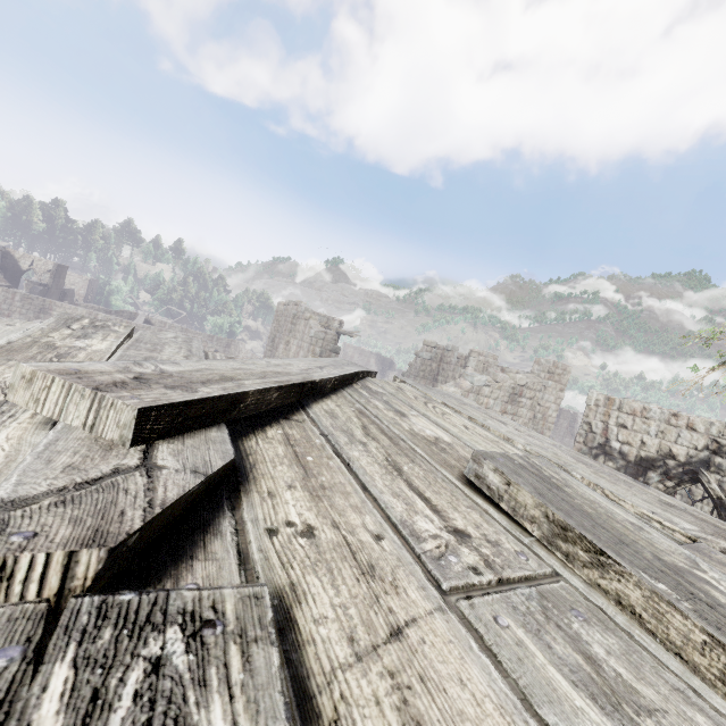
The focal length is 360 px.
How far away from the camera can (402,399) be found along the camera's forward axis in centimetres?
367

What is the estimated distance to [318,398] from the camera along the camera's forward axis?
2.92m

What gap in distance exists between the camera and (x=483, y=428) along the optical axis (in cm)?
336

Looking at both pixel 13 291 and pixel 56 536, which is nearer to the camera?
pixel 56 536

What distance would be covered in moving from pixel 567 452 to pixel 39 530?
3.38 meters

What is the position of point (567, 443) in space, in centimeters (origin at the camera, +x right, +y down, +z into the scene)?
(3049, 1213, 5413)

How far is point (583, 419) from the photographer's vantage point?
11105 mm

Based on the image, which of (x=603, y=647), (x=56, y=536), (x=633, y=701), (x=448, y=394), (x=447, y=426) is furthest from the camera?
(x=448, y=394)

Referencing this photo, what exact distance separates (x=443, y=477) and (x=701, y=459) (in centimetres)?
1011

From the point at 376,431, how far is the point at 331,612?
1557 mm

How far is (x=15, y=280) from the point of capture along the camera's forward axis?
40.6 m

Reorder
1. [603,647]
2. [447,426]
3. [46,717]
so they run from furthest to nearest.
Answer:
[447,426] > [603,647] > [46,717]

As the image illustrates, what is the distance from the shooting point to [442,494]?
71.7 inches

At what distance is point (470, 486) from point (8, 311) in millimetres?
36174

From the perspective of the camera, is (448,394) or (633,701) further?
(448,394)

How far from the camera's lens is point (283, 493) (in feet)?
4.79

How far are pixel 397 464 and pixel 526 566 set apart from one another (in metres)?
0.81

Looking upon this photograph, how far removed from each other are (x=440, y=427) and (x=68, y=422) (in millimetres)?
2442

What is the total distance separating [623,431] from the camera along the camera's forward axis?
10112 millimetres

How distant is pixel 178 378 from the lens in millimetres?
1660

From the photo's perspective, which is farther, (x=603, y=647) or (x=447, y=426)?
(x=447, y=426)

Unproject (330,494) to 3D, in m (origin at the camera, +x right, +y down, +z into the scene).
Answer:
(-0.14, 0.56, 1.54)

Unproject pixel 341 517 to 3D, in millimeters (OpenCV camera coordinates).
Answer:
(-83, 600, 1404)
